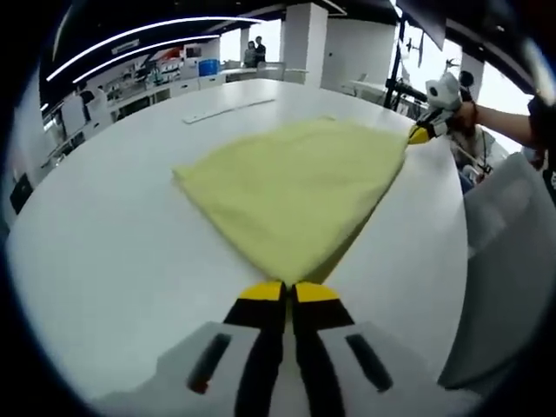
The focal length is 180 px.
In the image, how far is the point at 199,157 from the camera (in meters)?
0.25

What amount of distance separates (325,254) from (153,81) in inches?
245.67

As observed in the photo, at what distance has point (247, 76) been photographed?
8.558 feet

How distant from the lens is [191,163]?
23.7 cm

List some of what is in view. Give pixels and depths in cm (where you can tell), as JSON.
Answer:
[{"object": "thin pale strip", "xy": [228, 111], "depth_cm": 42.9}, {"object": "pale yellow garment", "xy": [291, 187], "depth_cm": 20.4}, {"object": "round white table", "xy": [113, 252]}]

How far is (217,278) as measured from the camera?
0.13 m

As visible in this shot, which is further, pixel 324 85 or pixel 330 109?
pixel 324 85

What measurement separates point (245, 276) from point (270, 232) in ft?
0.15

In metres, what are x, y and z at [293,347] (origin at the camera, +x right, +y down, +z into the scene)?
(0.005, 0.093, 0.093)

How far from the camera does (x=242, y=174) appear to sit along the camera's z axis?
214 mm

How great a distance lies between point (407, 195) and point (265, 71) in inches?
113.41

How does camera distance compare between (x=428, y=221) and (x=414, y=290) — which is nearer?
(x=414, y=290)

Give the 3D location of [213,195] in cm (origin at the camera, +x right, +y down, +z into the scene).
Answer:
(-7.8, -0.9, 18.5)

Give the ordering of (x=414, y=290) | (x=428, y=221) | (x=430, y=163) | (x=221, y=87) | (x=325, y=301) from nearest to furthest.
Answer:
(x=325, y=301) < (x=414, y=290) < (x=428, y=221) < (x=430, y=163) < (x=221, y=87)

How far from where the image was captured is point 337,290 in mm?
124

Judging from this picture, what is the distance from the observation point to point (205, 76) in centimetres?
196.0

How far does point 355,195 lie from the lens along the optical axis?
200mm

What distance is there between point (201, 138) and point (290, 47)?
4764mm
